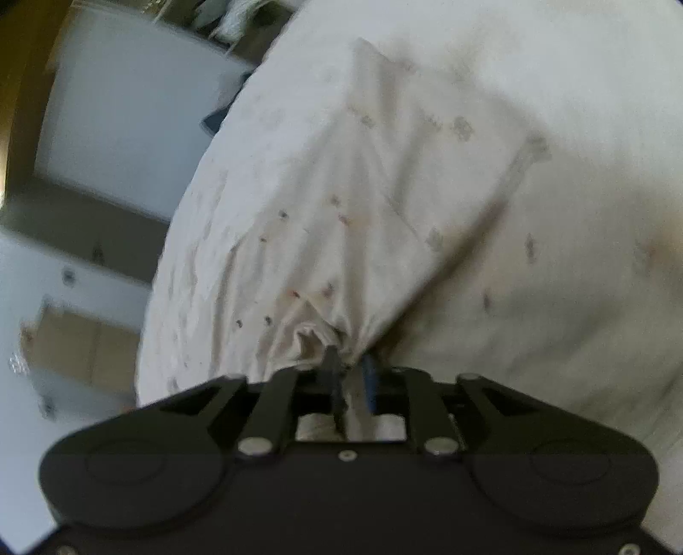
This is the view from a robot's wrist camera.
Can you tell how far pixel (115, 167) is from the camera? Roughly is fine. 7 feet
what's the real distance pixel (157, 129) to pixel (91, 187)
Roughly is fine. 3 feet
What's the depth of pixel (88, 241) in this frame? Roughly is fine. 7 feet
